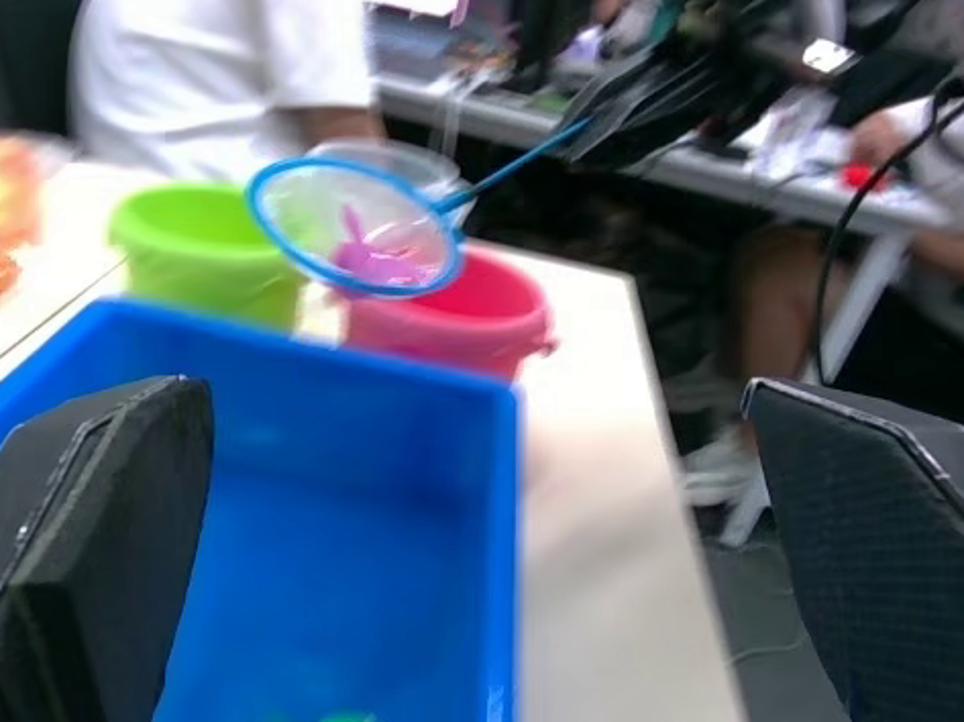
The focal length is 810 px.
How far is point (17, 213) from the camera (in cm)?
54.7
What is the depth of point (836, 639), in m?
0.08
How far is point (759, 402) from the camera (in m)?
0.10
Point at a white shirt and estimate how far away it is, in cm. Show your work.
Location: (196, 43)
Edge pixels: (74, 67), (367, 67)
Size in pixels = 367 - 74 = 293 px
Physical size ~ 34.2 cm
Distance = focal length * physical size / size in pixels = 810 * 34.2 / 293 = 94.5 cm
